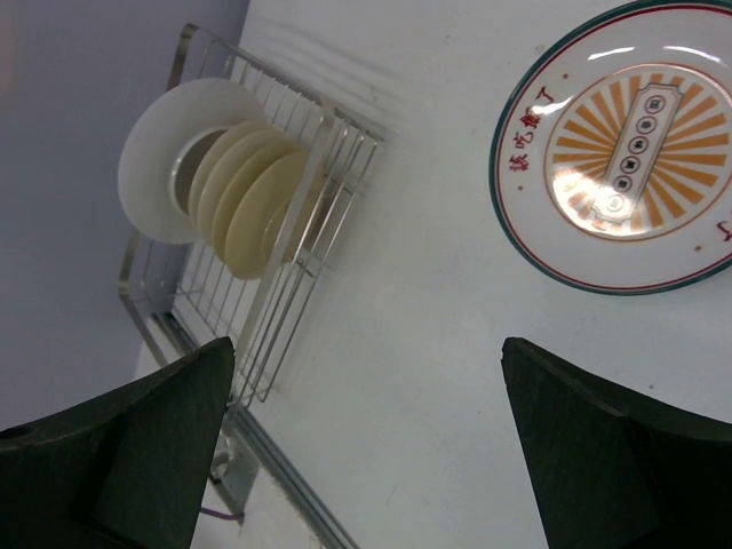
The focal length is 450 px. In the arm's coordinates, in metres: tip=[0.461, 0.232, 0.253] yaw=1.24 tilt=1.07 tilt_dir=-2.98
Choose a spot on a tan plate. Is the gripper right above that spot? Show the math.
Tan plate: at (268, 154)
Spot straight below the gripper: (588, 318)
Gap right in the image ~ -0.253 m
Gap up in the image ~ 0.155 m
Image right, in the arm's axes = (cos(yaw), sin(yaw)) = (cos(1.24), sin(1.24)) = (0.325, 0.946)
Image up, in the arm's axes = (-sin(yaw), cos(yaw)) = (-0.946, 0.325)
Move = gap right * image right + gap up * image up = -0.253 * (0.325, 0.946) + 0.155 * (-0.946, 0.325) = (-0.229, -0.189) m
New position = tip + move = (0.461, 0.232) + (-0.229, -0.189) = (0.232, 0.043) m
Distance to move = sqrt((-0.229)**2 + (-0.189)**2) = 0.297 m
Lined up (within 0.02 m)? 0.297 >= 0.02, so no
